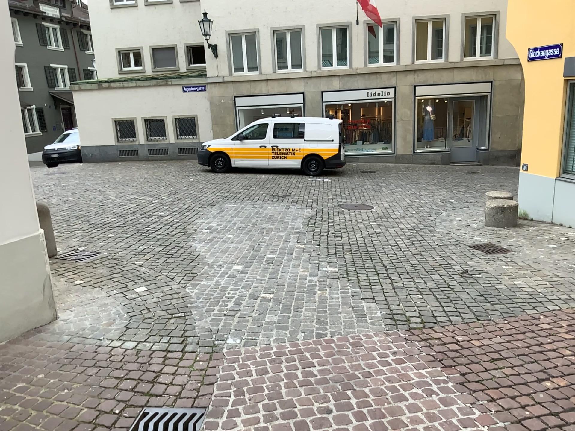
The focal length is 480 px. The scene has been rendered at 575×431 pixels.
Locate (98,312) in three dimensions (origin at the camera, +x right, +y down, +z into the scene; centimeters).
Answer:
(-156, 82, 407)

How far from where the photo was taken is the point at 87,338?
3.59m

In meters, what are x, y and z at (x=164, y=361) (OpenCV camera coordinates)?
(-0.81, 1.00, 3.28)

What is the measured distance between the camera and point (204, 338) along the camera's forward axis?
11.9 feet

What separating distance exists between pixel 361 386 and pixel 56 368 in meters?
1.99

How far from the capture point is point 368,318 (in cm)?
401

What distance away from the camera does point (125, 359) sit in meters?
3.30

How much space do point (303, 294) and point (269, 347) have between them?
3.63 feet

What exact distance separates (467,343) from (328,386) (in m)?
1.24

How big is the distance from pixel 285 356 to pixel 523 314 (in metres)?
2.17

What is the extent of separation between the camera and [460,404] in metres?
2.73

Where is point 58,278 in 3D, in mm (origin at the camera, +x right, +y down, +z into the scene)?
(-2273, 635, 4848)

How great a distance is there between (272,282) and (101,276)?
1767 millimetres

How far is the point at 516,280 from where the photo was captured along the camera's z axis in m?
4.89

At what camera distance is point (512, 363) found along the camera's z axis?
3213mm

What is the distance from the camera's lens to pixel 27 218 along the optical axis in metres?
3.69

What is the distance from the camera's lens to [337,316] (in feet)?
13.3
